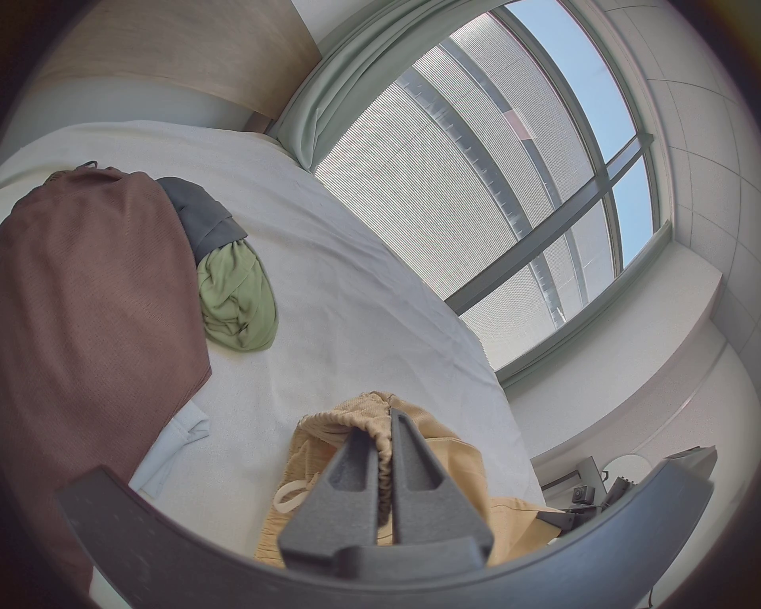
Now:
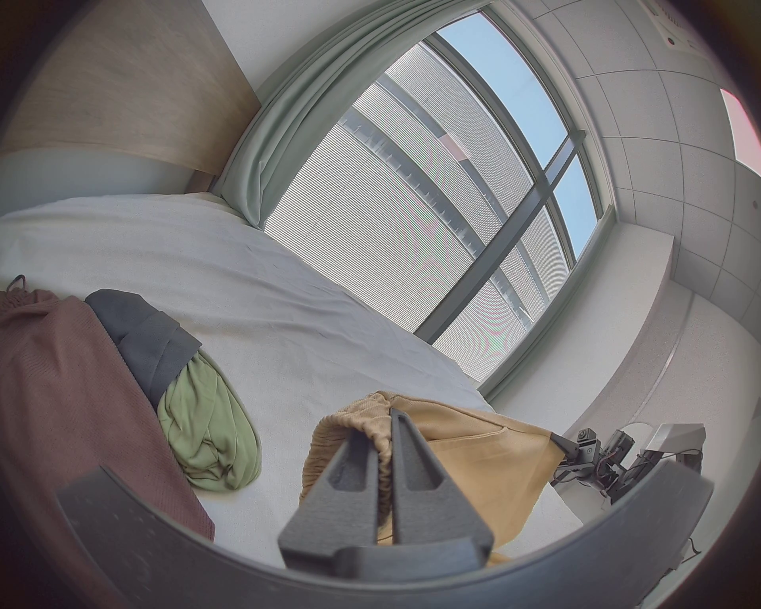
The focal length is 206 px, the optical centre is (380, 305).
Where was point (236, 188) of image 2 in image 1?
[292, 132]
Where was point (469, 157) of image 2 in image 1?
[532, 137]
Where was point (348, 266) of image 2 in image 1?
[391, 221]
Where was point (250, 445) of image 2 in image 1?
[269, 315]
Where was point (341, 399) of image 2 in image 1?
[360, 320]
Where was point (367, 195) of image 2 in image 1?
[419, 154]
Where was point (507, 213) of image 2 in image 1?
[561, 199]
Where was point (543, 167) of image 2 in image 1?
[606, 161]
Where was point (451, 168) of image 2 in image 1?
[512, 146]
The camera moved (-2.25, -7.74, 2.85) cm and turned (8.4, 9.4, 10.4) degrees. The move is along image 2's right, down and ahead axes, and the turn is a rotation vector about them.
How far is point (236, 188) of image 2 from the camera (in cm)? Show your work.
Match in image 1: (292, 132)
Lens distortion: too large to triangulate
Depth ~ 70.0 cm
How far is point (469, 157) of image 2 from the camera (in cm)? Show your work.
Match in image 1: (532, 137)
Lens distortion: too large to triangulate
Depth ~ 110.6 cm
